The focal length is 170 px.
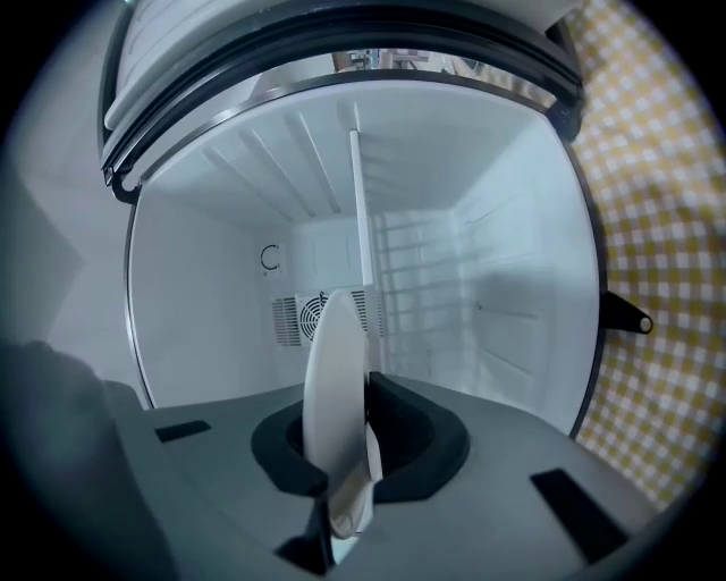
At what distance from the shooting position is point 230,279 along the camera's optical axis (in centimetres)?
23.6

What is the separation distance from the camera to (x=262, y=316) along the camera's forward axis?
0.29 m

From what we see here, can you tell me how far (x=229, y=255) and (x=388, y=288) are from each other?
265mm

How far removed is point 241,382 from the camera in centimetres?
22.4

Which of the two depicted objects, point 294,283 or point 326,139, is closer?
point 326,139

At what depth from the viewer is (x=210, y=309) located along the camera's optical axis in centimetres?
19.4

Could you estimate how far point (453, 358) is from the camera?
0.27m

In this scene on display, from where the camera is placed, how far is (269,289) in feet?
0.96

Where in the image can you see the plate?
(337, 375)

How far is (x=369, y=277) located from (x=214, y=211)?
237 millimetres

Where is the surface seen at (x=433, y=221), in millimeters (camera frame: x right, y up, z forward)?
(123, 118, 272)

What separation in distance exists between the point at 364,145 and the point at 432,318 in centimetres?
25.9

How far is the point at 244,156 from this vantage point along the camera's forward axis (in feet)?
0.37

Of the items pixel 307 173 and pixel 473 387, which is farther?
pixel 473 387

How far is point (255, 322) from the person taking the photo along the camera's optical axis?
28.3 cm

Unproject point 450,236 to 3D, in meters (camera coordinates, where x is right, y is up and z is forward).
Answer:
(0.153, 0.093, 0.270)

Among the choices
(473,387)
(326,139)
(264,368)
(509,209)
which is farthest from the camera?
(264,368)

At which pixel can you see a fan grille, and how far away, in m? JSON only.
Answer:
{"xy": [297, 318], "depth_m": 0.289}

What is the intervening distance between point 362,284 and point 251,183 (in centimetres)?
20.8
